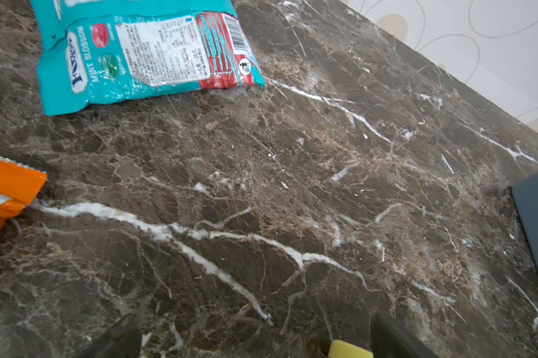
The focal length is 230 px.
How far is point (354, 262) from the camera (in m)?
0.191
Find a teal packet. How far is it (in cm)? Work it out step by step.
Pixel: (131, 42)
Edges: (44, 50), (239, 24)
Size in the image = √((239 - 44)² + (50 - 24)²) = 197 px
Actual size ≈ 15.0 cm
Depth = focal length × actual size / size in the image = 230 × 15.0 / 197 = 17.5 cm
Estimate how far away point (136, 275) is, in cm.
14.1
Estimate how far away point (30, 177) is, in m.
0.130
